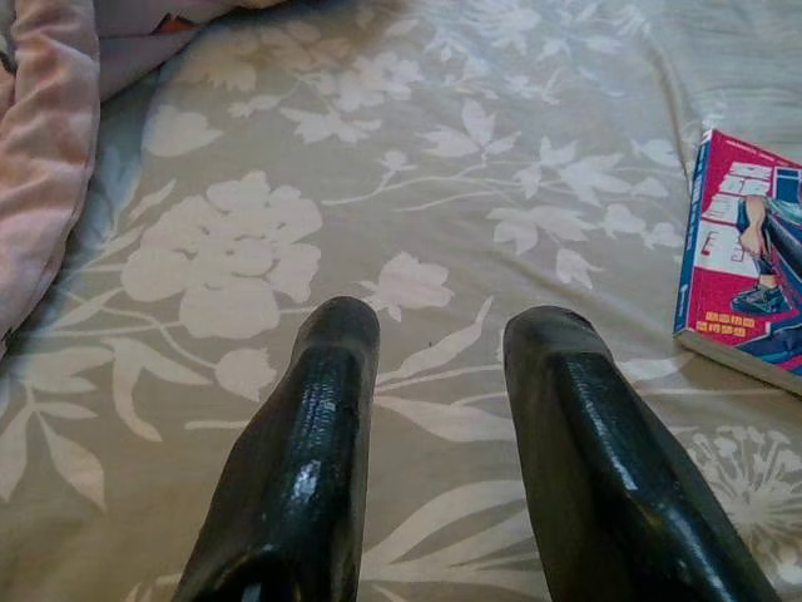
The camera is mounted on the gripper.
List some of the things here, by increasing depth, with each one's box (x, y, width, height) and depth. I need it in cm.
1. pink blanket: [0, 0, 281, 357]; 24.8 cm
2. pink comic book: [674, 130, 128, 264]; 26.2 cm

